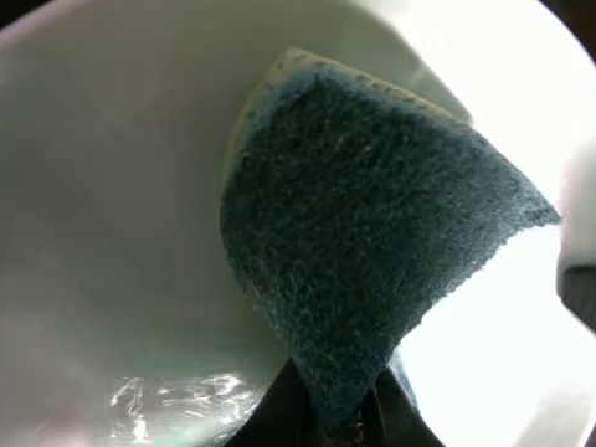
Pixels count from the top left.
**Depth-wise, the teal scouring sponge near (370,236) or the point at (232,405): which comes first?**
The teal scouring sponge near (370,236)

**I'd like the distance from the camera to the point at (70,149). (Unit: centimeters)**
7.8 cm

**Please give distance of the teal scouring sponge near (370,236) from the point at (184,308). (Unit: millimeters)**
48 mm

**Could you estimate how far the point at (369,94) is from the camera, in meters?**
0.074 m

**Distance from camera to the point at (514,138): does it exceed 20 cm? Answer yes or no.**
No

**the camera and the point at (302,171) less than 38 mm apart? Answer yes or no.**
No

